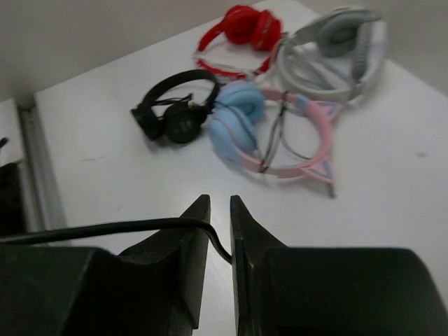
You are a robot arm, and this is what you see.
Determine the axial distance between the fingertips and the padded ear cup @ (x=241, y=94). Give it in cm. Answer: 29.8 centimetres.
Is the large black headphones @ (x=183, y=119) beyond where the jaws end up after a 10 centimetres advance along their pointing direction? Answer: Yes.
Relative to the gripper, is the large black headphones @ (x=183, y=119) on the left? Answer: Yes.
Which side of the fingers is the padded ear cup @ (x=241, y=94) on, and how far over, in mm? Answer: Right by 23 millimetres.
